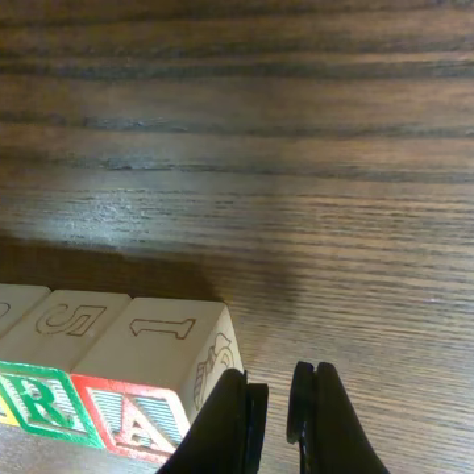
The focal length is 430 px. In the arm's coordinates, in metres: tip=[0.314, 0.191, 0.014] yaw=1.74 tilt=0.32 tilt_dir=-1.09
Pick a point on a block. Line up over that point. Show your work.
Block: at (153, 366)
Going straight down, the gripper lands at: (276, 325)
Offset right in the picture ≈ -0.023 m
Offset up in the picture ≈ 0.002 m
Picture right, in the arm's axes = (cos(yaw), sin(yaw)) = (cos(1.74), sin(1.74)) = (-0.168, 0.986)
Picture up, in the arm's axes = (-sin(yaw), cos(yaw)) = (-0.986, -0.168)
Move = offset right * picture right + offset up * picture up = -0.023 * (-0.168, 0.986) + 0.002 * (-0.986, -0.168) = (0.002, -0.023) m
New position = tip + move = (0.314, 0.191) + (0.002, -0.023) = (0.316, 0.168) m
Distance to move = sqrt(0.002^2 + (-0.023)^2) = 0.023 m
Lined up before the move (within 0.02 m)? 0.023 >= 0.02, so no
